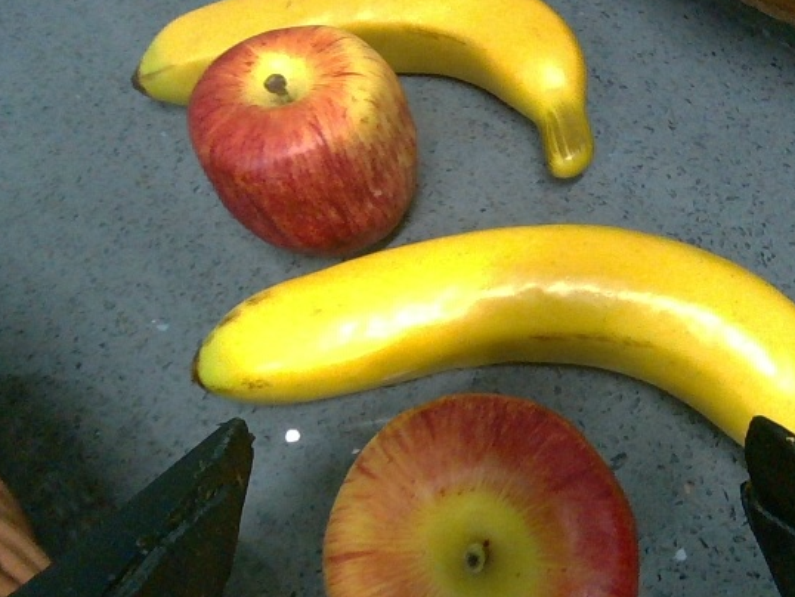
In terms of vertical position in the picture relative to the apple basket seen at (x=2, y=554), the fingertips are further up.
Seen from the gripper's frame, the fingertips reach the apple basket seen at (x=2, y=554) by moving 9.3cm to the left, 3.0cm down and 0.3cm back.
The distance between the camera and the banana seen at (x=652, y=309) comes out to 15.5cm.
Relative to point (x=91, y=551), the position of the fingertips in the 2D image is higher.
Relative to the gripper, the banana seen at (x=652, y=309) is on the right.
